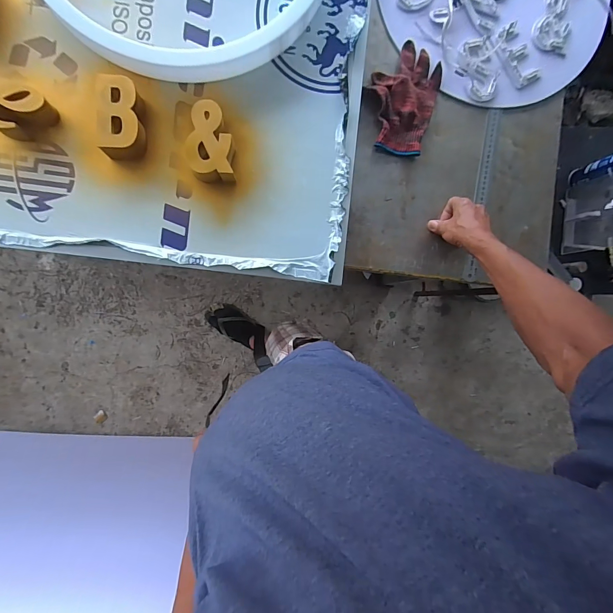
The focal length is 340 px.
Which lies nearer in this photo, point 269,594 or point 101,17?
point 269,594

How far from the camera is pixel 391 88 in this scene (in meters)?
0.608

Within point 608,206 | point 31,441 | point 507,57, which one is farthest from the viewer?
point 31,441

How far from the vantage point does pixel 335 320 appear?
4.605 ft

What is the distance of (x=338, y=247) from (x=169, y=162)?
31.2 centimetres

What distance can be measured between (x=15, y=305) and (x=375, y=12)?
147.1 cm

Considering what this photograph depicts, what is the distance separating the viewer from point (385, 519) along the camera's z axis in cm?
19.7

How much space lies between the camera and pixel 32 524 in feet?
3.844

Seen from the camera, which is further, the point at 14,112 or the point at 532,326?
the point at 14,112

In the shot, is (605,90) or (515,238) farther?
(605,90)

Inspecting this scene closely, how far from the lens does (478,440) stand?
4.816 ft

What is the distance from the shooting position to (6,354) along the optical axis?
1277 mm

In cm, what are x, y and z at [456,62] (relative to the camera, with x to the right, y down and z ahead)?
(27.2, -44.2, 62.3)

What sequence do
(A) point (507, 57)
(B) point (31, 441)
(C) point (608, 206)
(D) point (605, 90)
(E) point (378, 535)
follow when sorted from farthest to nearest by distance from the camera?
(D) point (605, 90) > (B) point (31, 441) > (C) point (608, 206) > (A) point (507, 57) > (E) point (378, 535)

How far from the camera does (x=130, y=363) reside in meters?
1.314

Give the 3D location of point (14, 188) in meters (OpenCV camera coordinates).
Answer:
(-0.464, -0.187, 0.546)

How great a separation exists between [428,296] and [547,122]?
0.792 m

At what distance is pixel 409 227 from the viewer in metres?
0.633

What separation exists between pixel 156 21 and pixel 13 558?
1.581 m

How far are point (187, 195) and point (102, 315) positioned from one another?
954mm

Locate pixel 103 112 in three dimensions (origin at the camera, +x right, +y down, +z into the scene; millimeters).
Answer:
(-308, -294, 522)

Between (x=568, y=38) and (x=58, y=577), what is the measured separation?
80.96 inches

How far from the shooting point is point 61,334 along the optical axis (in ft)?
4.226
